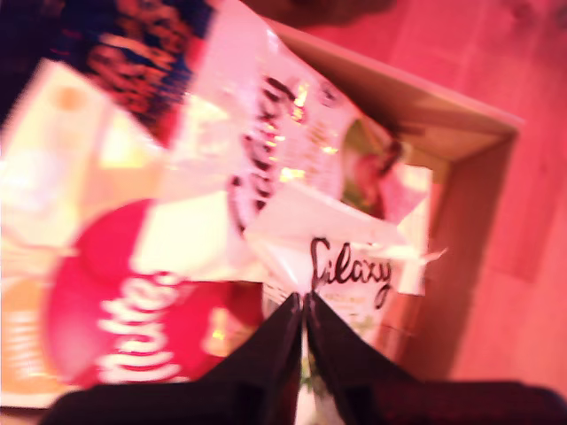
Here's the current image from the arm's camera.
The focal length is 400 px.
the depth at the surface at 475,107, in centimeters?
Relative to the camera, the surface at 475,107 sits at a depth of 19.2 cm.
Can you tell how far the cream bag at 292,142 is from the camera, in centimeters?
The cream bag at 292,142 has a depth from the camera of 18.7 cm.
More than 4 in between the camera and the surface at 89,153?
Yes.
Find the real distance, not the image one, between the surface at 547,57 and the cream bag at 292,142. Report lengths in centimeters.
In the real scene, the surface at 547,57 and the cream bag at 292,142 are separated by 21.2 cm, point to point.
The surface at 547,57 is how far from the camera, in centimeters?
The surface at 547,57 is at a depth of 27.7 cm.
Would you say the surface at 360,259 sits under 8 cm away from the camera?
No.
